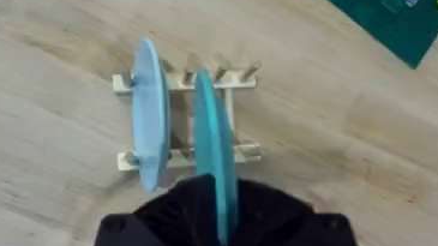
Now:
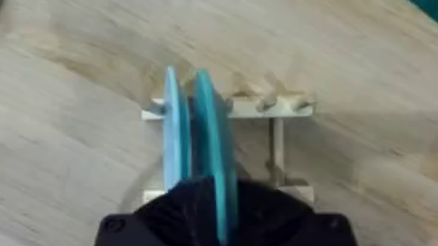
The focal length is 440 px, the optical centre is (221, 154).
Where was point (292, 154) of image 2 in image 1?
[239, 118]
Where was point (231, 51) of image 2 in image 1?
[185, 35]
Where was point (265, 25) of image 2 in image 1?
[213, 15]
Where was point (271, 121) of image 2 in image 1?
[222, 91]
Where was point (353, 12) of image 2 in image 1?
[282, 5]
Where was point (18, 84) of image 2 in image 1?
out of view
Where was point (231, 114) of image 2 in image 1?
[190, 86]
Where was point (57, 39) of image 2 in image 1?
[33, 25]
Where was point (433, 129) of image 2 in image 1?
[349, 96]
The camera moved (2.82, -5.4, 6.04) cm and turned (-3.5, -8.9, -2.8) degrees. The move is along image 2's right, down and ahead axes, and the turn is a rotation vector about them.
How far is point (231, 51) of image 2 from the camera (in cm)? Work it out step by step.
Same point in image 1: (185, 35)
Lens distortion: small
Corrected for the turn = (185, 35) rotated by (3.5, 8.9, 2.8) degrees = (260, 6)
Disparity in y = 6 - 51 = -45 px
Pixels from centre = 6 - 154 = -148 px
Depth = (focal length * move down - pixels from centre * move ahead) / disparity = (440 * (-5.4) - (-148) * 6.04) / (-45) = (-2376 - (-893.92)) / (-45) = -1482.08 / (-45) = 32.9 cm
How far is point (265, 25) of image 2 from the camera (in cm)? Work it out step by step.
Same point in image 1: (213, 15)
Lens distortion: small
Corrected for the turn = (213, 15) rotated by (3.5, 8.9, 2.8) degrees = (290, -15)
Disparity in y = -15 - 25 = -40 px
Pixels from centre = -15 - 154 = -169 px
Depth = (focal length * move down - pixels from centre * move ahead) / disparity = (440 * (-5.4) - (-169) * 6.04) / (-40) = (-2376 - (-1020.76)) / (-40) = -1355.24 / (-40) = 33.9 cm
